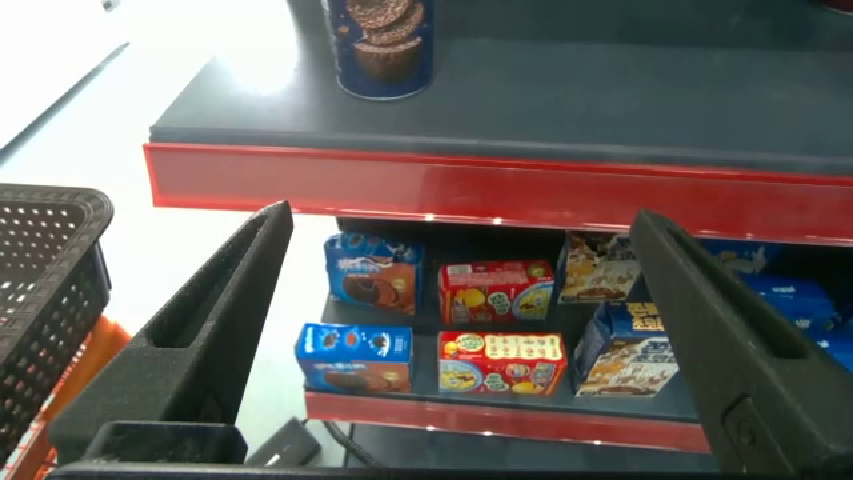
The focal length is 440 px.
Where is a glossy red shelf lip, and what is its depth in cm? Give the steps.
Position in the image: (727, 202)
Edges: (496, 222), (500, 158)
Size in pixels = √((500 − 496)² + (222 − 158)²) = 64 px
Real size ≈ 3.6 cm
Distance = focal length × real size / size in pixels = 440 × 3.6 / 64 = 24.8 cm
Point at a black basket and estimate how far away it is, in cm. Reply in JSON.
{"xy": [55, 219], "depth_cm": 28.7}
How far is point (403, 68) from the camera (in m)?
0.25
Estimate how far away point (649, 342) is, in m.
0.41
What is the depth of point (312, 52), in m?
0.30
